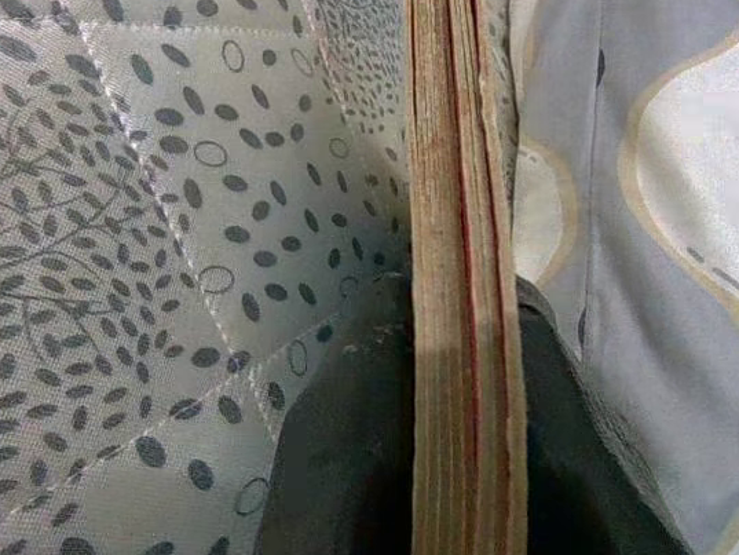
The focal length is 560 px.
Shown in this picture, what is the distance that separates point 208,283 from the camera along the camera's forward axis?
0.129 metres

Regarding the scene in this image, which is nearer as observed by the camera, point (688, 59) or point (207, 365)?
point (207, 365)

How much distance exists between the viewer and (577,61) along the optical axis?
315 millimetres

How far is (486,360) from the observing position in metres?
0.063

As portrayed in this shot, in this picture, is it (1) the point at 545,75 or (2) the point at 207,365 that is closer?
(2) the point at 207,365

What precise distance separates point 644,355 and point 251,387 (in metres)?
0.171

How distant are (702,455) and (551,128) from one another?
0.621 feet

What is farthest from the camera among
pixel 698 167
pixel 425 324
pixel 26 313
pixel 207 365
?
pixel 698 167

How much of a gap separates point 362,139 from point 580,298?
13.6 cm

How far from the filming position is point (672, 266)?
231mm

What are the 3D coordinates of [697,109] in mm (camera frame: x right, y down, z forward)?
(148, -76, 244)

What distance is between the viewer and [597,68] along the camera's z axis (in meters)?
0.300

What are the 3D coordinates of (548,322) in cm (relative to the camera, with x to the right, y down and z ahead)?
(2.3, 0.6, 7.1)

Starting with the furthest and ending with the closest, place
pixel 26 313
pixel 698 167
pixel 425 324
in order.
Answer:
pixel 698 167 > pixel 26 313 > pixel 425 324

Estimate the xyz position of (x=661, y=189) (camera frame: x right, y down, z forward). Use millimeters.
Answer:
(132, -40, 245)

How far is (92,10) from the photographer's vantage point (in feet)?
0.404

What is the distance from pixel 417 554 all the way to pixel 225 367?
76 mm

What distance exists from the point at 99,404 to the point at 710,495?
0.202 m

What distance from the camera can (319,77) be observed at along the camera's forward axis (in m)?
0.176

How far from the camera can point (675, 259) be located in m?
0.231

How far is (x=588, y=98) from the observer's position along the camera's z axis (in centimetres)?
29.9

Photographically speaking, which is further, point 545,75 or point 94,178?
point 545,75

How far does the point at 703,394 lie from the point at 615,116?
145 mm
